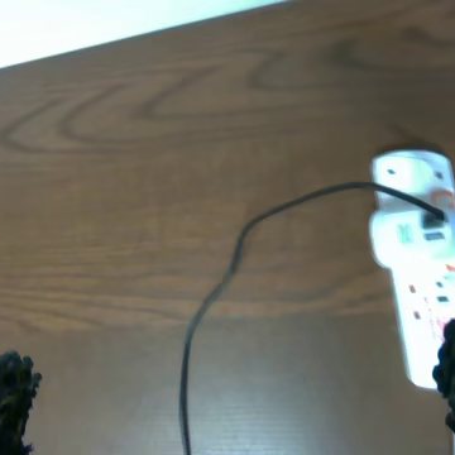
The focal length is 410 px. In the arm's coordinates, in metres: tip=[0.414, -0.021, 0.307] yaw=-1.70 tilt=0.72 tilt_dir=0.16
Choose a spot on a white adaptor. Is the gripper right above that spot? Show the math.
White adaptor: pixel (420, 242)
Spot straight below the gripper: (298, 344)
Offset right in the image ≈ 0.103 m
Offset up in the image ≈ 0.081 m
Image right, in the arm's axes = (cos(yaw), sin(yaw)) = (cos(-1.70), sin(-1.70)) = (-0.129, -0.992)
Image up, in the arm's axes = (-sin(yaw), cos(yaw)) = (0.992, -0.129)
Move = offset right × image right + offset up × image up = 0.103 × (-0.129, -0.992) + 0.081 × (0.992, -0.129) = (0.067, -0.113) m
New position = tip + move = (0.414, -0.021) + (0.067, -0.113) = (0.481, -0.134) m
Length of the move = √(0.067² + (-0.113)²) = 0.131 m
Lined up (within 0.02 m)? 0.131 ≥ 0.02, so no
